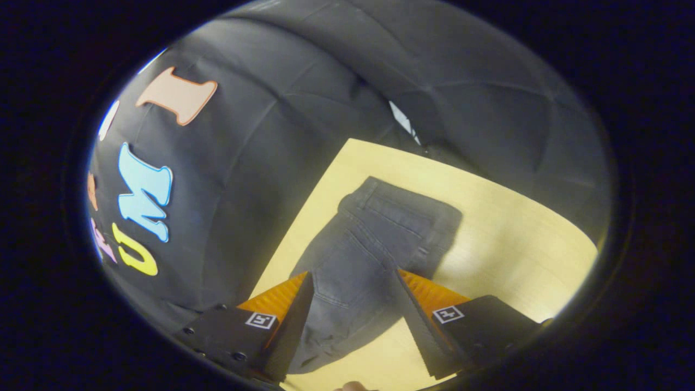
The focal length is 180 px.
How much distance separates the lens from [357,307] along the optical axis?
0.198m

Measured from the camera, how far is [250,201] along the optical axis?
0.448m

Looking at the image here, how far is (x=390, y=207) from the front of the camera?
24.8 centimetres

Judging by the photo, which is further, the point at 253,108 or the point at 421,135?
the point at 421,135

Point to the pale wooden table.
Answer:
[506, 239]

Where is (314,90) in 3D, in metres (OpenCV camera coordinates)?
(-0.095, -0.345, 0.404)

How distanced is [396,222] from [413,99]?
1.480ft

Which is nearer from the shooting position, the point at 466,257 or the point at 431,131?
the point at 466,257

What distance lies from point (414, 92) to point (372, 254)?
49.9 centimetres

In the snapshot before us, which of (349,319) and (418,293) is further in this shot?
(349,319)

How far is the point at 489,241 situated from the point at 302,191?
1.610 ft

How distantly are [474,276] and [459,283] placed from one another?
20 millimetres

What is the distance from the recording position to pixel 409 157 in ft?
0.907

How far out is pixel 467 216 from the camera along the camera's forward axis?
0.574 ft

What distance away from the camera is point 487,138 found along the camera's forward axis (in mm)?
374

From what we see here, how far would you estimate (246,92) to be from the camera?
0.326 m

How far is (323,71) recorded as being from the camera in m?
0.379

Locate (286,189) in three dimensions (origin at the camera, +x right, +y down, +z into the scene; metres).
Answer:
(-0.184, -0.021, 0.493)
